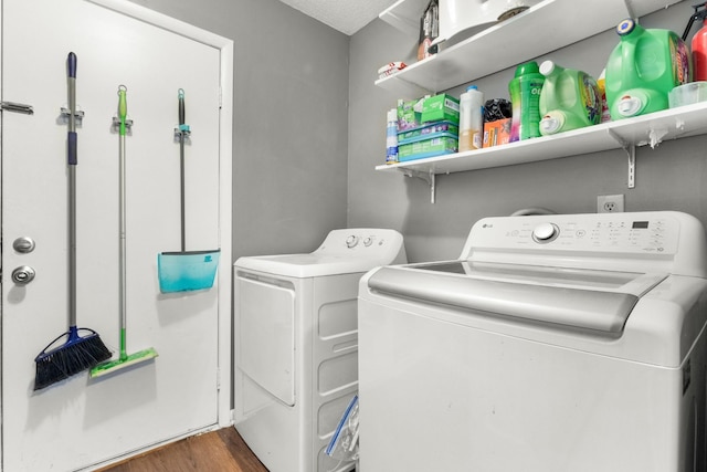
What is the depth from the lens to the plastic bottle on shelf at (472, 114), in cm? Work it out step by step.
Edges: (471, 85), (469, 150)
Real size across the view ≈ 29.1 cm
Size in pixels = sqrt((471 - 469)^2 + (150 - 85)^2) = 65 px
Focal length ≈ 330 px
Depth = focal length * real size / size in pixels = 330 * 29.1 / 65 = 147.7 cm
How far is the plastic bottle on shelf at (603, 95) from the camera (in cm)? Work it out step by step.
Edges: (602, 70), (606, 121)
Real size across the view ≈ 18.3 cm
Size in pixels = sqrt((606 - 602)^2 + (121 - 70)^2) = 51 px
Depth = focal length * real size / size in pixels = 330 * 18.3 / 51 = 118.4 cm
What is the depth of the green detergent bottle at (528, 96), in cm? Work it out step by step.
Edges: (526, 62), (526, 139)
Real size across the view ≈ 28.7 cm
Size in pixels = 139 - 62 = 77 px
Depth = focal length * real size / size in pixels = 330 * 28.7 / 77 = 123.0 cm
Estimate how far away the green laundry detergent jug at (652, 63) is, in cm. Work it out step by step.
Edges: (630, 19), (630, 117)
Real size across the view ≈ 29.4 cm
Size in pixels = 117 - 19 = 98 px
Depth = focal length * real size / size in pixels = 330 * 29.4 / 98 = 99.0 cm
